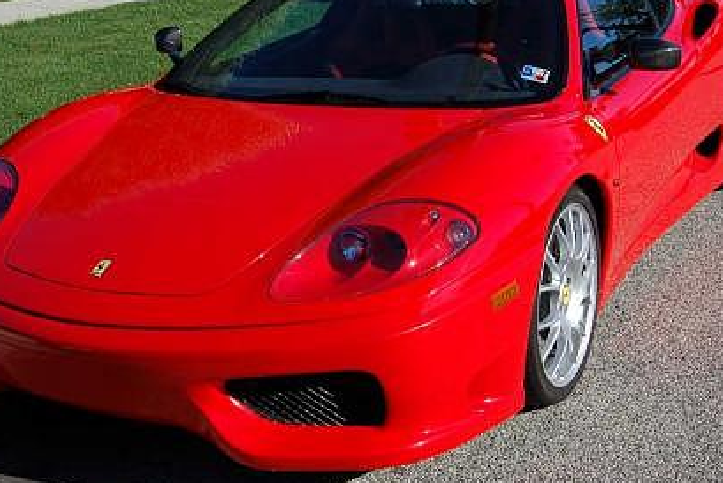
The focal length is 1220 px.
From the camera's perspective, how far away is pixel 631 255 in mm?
4333

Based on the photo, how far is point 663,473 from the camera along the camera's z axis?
3.37 metres

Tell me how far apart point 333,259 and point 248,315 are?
275 millimetres

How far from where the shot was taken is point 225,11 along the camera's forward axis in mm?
11493

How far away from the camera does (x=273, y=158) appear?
11.8 feet

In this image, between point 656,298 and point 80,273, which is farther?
point 656,298

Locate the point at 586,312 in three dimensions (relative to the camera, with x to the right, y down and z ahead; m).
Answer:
(0.70, 0.22, 3.81)

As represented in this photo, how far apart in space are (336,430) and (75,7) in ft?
32.8

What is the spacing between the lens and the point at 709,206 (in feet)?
19.3

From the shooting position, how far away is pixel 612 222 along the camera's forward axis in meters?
3.97

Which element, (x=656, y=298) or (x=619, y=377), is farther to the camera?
(x=656, y=298)

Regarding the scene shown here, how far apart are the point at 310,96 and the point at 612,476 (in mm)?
1586

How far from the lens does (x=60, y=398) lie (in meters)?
3.13

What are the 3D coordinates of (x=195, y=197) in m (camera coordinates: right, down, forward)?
(-0.47, -0.12, 3.44)

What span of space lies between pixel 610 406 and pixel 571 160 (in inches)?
30.5

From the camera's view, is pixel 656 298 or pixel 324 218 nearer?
pixel 324 218

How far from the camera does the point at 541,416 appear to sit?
146 inches

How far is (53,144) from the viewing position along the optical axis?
3.96m

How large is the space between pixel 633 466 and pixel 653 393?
20.2 inches

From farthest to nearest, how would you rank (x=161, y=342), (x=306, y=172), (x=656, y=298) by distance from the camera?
(x=656, y=298)
(x=306, y=172)
(x=161, y=342)

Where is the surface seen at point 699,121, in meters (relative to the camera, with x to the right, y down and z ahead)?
(1.41, -0.50, 5.09)

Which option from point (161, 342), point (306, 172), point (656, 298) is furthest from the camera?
point (656, 298)

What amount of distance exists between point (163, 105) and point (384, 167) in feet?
3.59
